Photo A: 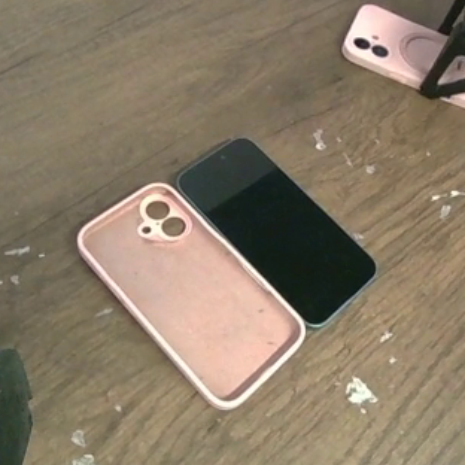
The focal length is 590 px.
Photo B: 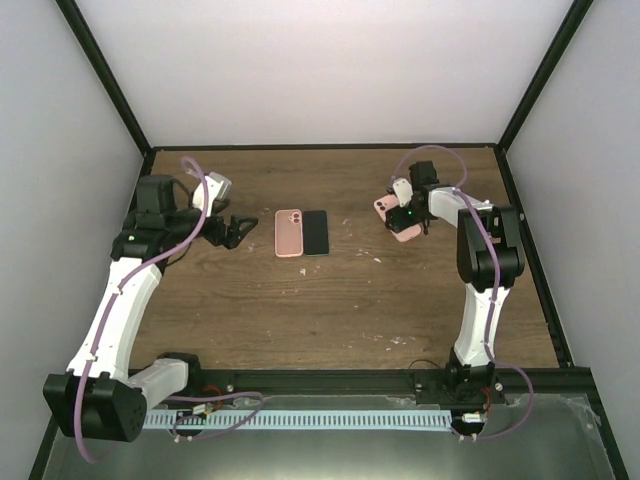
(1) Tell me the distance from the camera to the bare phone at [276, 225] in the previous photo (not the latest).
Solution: 0.414 m.
